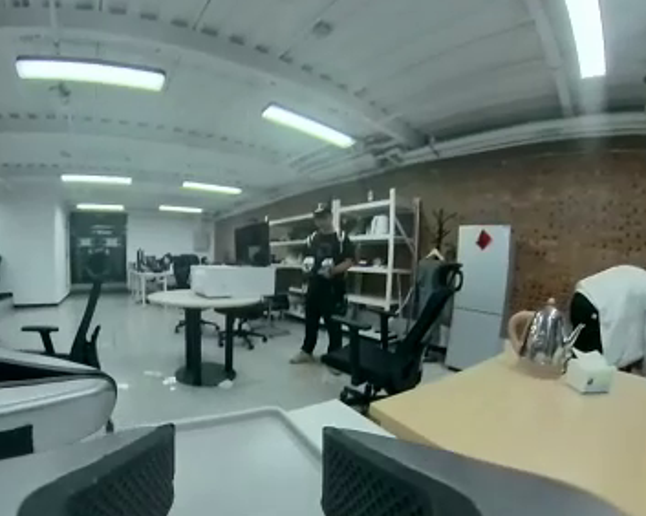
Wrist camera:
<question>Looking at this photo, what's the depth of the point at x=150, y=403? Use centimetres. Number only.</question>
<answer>155.9</answer>
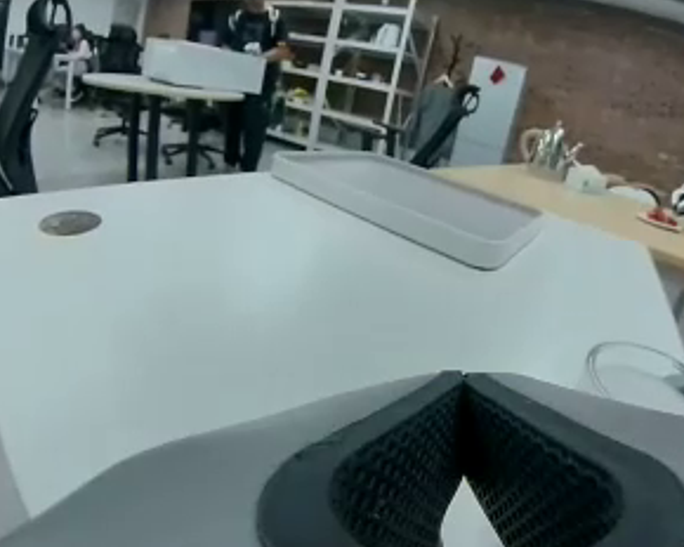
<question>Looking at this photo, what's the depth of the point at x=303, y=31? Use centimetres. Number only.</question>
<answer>417.0</answer>
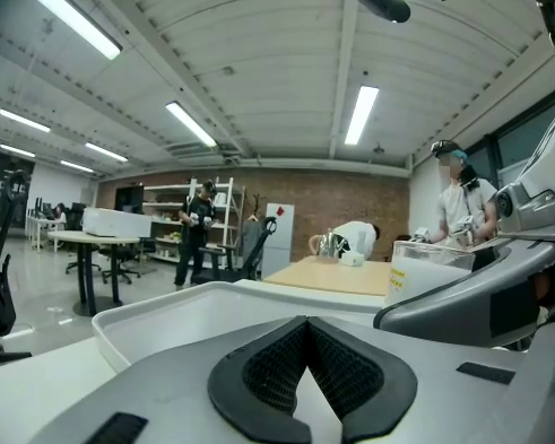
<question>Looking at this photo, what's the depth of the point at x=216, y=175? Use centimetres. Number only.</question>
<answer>416.0</answer>
